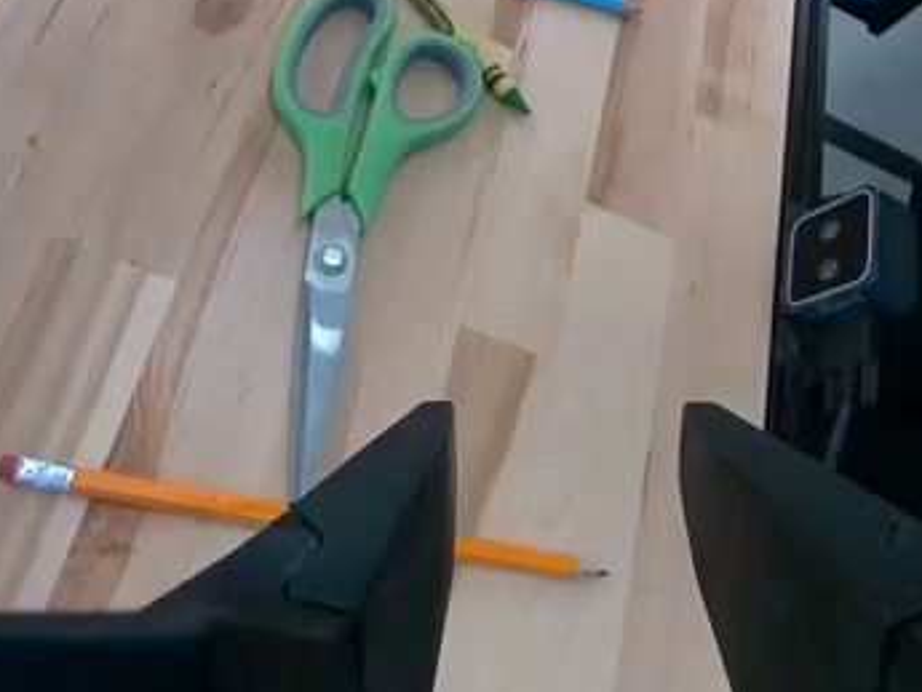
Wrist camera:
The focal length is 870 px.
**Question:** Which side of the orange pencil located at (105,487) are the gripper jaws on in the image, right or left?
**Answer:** right

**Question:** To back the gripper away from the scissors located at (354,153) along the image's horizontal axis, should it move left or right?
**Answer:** right

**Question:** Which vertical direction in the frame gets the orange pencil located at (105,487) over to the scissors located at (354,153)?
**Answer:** up

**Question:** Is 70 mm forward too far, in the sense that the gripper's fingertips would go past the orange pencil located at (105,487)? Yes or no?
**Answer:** no

